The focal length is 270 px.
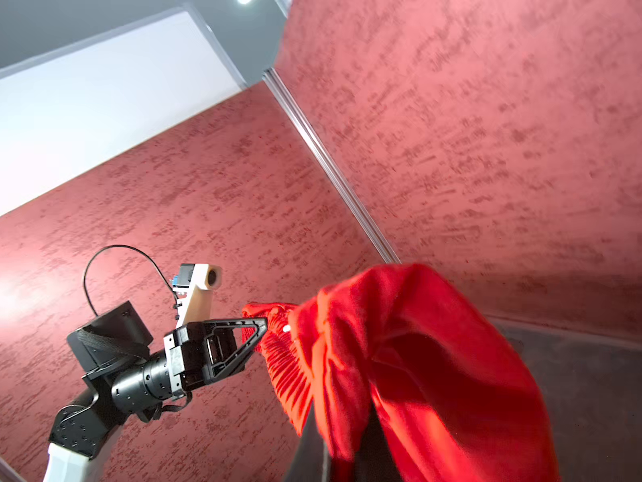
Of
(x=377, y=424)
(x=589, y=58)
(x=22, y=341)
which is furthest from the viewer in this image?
(x=22, y=341)

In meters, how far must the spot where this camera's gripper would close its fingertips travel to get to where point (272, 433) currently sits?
0.86

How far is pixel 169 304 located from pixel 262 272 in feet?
0.81

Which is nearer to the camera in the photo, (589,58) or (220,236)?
(589,58)

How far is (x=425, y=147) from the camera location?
589mm

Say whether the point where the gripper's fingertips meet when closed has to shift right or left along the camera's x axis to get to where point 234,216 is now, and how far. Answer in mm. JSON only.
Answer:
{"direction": "left", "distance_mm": 258}

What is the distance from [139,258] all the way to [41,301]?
20.0 cm

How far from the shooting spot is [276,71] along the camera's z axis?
856mm

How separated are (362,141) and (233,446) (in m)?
0.86

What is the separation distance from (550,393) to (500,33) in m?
0.61

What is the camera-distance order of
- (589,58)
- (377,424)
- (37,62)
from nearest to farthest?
1. (377,424)
2. (589,58)
3. (37,62)

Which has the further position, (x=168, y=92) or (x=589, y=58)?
(x=168, y=92)

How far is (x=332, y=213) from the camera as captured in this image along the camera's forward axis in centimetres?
93.5

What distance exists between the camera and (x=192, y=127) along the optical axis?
2.630 feet

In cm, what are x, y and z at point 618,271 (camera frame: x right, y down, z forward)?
(52.1, 5.0, 44.0)

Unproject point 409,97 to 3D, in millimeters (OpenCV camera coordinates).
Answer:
(185, -280, 544)

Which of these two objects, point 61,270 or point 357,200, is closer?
point 61,270

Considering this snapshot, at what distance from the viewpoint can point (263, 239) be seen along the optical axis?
0.84 metres

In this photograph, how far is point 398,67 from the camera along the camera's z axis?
52.3 cm

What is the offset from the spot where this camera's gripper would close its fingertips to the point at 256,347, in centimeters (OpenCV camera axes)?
(-8.3, 7.5, 24.9)

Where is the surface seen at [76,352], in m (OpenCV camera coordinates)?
(-0.291, 0.124, 0.346)

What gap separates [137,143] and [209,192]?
0.22m

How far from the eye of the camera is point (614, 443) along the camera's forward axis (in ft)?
1.30

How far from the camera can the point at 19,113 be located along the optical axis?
0.69 metres

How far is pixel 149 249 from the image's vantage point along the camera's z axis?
73.8 centimetres

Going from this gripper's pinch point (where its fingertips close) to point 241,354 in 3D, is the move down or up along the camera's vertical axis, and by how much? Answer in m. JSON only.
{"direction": "down", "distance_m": 0.079}

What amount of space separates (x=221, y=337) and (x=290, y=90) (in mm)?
763
